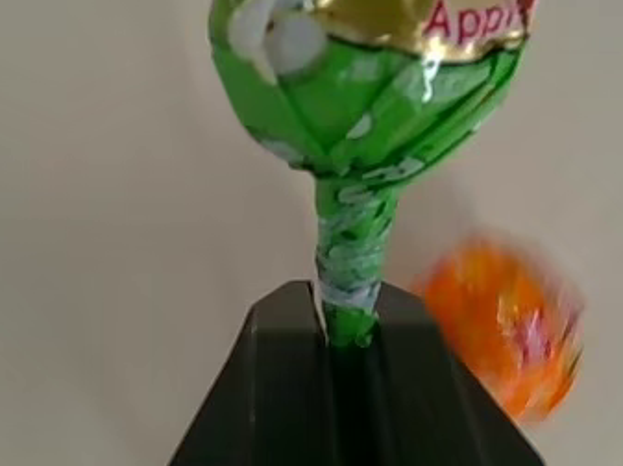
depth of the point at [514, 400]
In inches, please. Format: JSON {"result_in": 4.7}
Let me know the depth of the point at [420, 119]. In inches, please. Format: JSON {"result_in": 2.5}
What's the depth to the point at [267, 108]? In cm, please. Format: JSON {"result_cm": 6.4}
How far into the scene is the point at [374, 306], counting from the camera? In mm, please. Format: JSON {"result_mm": 76}
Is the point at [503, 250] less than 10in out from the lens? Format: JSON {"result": true}
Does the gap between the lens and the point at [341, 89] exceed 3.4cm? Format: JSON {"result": true}
